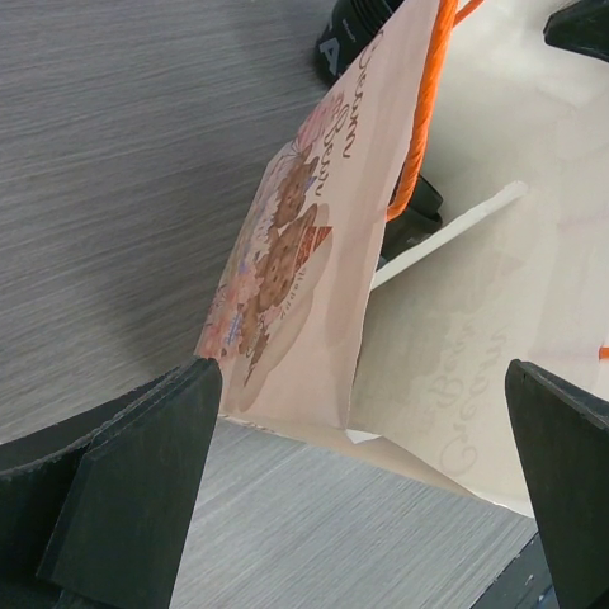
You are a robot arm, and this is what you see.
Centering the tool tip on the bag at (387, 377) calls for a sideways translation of 0.6 inches right.
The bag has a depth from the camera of 13.8 inches.
